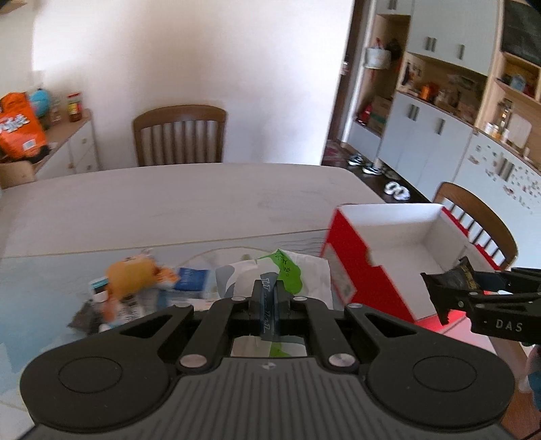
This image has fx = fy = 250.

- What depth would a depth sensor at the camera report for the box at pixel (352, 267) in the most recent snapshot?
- 34.3 cm
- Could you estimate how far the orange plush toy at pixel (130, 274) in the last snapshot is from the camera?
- 28.3 cm
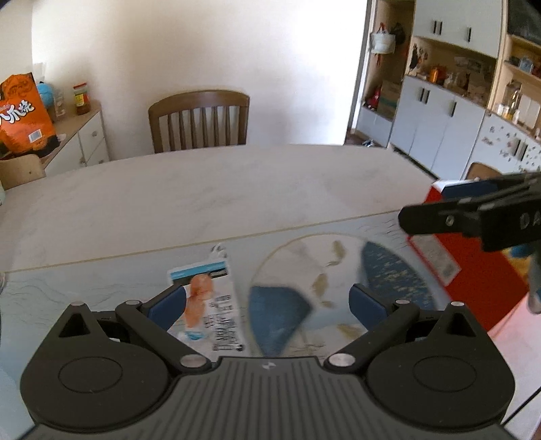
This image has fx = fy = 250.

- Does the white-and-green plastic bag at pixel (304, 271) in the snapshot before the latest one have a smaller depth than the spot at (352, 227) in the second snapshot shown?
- yes
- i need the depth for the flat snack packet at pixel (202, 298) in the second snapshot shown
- 24.4 cm
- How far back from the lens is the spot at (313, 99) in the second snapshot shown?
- 116.1 cm
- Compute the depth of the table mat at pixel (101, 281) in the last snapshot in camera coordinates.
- 26.2 cm
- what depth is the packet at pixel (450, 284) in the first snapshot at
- 17.9 cm
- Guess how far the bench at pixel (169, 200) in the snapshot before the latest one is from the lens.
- 50.0 cm
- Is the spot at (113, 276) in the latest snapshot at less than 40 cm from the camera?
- yes
